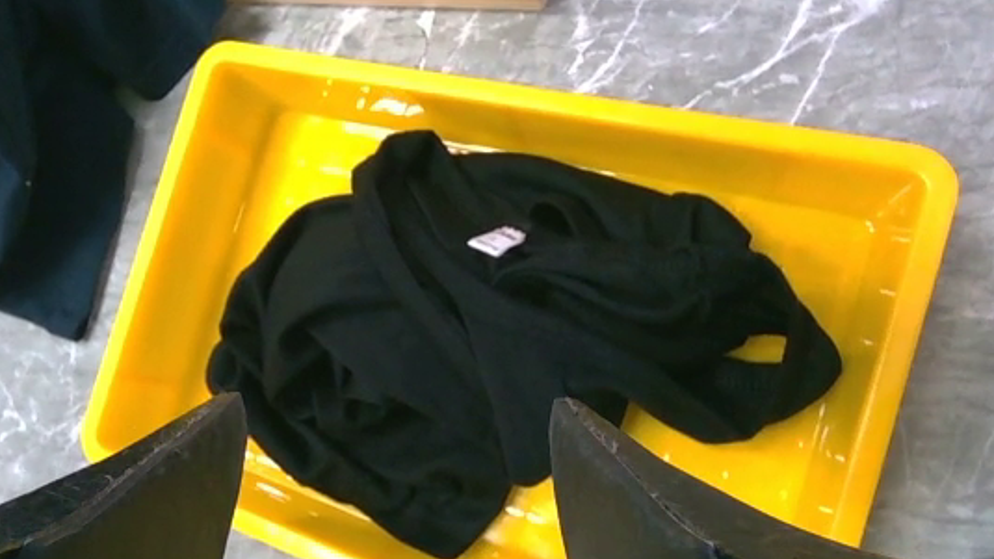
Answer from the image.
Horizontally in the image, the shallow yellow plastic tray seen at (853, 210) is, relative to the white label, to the right.
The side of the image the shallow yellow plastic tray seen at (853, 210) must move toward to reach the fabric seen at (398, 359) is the left.
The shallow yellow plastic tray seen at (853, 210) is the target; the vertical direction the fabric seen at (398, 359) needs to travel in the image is up.
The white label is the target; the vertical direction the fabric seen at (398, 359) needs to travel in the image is up.
